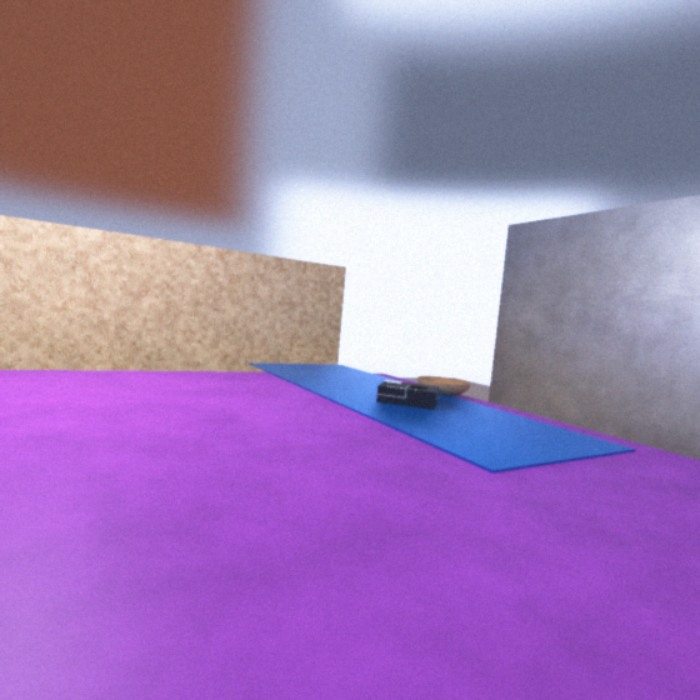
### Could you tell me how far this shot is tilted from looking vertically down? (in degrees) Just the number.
85

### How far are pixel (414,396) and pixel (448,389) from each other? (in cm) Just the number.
11.9

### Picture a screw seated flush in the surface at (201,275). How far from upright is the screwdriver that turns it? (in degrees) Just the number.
90

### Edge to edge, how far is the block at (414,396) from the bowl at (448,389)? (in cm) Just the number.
4.7

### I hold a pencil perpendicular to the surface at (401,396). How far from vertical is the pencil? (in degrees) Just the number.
90

